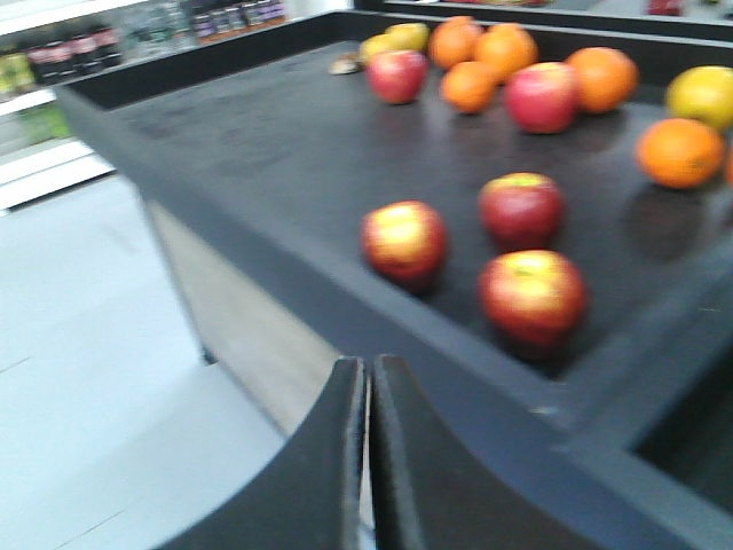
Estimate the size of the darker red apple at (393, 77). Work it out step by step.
Physical size: about 10.1 cm
Edge pixels: (367, 77), (425, 77)
Apparent size = 425 - 367 = 58 px
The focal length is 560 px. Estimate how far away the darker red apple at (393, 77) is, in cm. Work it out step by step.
Depth = focal length * physical size / apparent size = 560 * 10.1 / 58 = 97.5 cm
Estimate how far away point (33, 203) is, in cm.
264.9
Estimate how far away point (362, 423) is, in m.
0.093
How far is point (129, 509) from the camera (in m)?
1.196
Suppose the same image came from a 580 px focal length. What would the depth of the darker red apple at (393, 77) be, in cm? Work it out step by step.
Depth = focal length * physical size / apparent size = 580 * 10.1 / 58 = 101.0 cm
